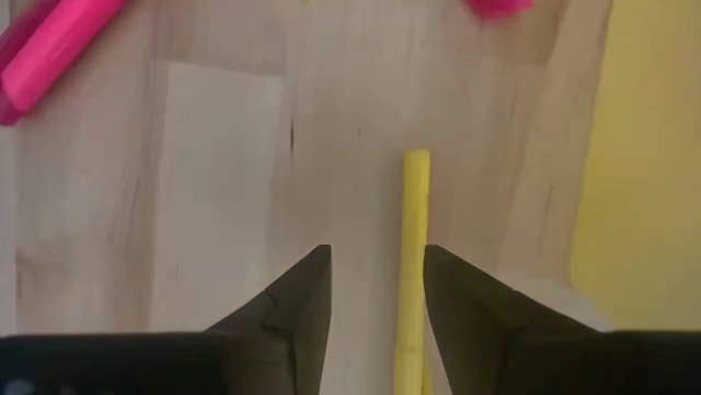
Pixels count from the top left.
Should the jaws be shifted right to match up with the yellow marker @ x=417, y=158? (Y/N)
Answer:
Y.
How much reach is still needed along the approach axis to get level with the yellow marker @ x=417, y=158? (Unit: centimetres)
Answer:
3.1
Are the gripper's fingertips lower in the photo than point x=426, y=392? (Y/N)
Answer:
N.
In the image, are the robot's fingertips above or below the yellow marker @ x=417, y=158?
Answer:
Below.
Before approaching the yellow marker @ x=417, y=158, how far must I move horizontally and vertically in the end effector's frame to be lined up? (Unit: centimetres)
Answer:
right: 1.5; up: 2.4
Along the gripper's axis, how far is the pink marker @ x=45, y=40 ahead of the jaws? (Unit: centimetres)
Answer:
2.6
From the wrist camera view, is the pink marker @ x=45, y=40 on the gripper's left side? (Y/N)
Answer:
Y.
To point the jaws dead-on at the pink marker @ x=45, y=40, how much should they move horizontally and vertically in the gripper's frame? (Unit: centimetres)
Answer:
left: 10.6; up: 6.4
